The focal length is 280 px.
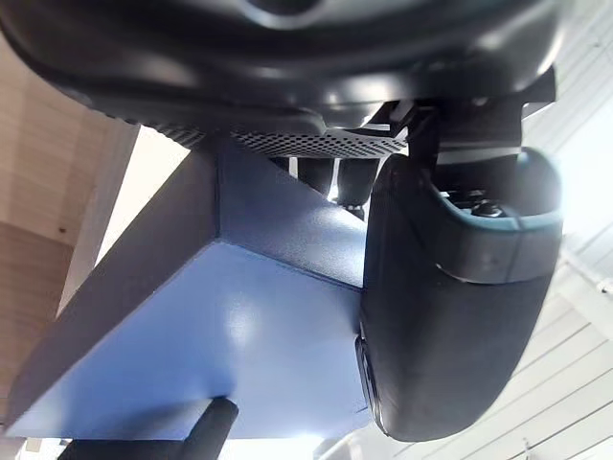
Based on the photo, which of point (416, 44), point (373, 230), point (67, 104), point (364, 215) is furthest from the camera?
point (67, 104)

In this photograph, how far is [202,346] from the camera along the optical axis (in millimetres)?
83

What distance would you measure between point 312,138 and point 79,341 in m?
0.09

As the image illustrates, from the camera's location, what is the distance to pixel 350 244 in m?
0.10

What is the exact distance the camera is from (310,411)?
0.15 metres

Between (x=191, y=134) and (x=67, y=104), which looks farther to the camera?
(x=67, y=104)

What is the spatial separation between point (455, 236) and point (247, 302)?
5.1 cm

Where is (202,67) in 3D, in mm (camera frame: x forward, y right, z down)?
(45, -18, -28)

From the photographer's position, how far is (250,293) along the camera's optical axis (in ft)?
0.23

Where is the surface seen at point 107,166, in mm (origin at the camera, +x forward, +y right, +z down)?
(193, -142, -53)

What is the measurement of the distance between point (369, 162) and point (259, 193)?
5.8 centimetres

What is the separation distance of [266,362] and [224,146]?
72 mm

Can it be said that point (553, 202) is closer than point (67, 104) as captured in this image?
Yes

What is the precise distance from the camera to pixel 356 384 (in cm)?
13.4

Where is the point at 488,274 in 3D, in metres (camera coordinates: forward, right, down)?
(0.047, 0.028, 0.005)

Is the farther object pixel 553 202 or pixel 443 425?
pixel 443 425

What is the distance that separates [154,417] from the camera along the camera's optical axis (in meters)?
0.11

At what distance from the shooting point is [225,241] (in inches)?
2.18

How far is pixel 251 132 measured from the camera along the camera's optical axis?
69mm

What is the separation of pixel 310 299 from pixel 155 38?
0.198 feet

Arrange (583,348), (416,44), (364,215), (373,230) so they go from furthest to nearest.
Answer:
(583,348)
(364,215)
(373,230)
(416,44)

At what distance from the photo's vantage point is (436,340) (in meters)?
0.06

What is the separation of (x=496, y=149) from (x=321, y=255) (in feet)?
0.15
